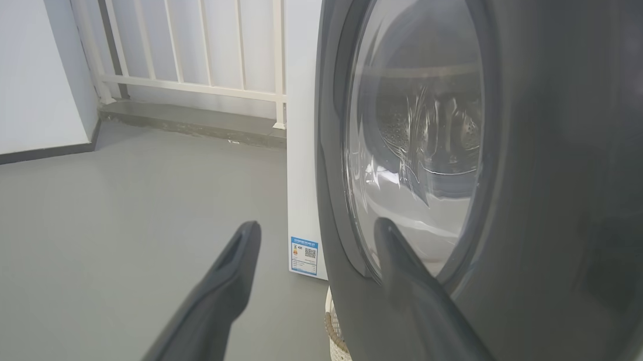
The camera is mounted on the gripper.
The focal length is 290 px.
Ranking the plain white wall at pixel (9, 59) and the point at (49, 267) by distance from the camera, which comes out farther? The plain white wall at pixel (9, 59)
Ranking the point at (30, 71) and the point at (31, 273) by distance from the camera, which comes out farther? The point at (30, 71)
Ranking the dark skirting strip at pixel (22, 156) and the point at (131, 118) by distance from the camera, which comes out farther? The point at (131, 118)
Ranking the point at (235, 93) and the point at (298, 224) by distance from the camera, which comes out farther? The point at (235, 93)
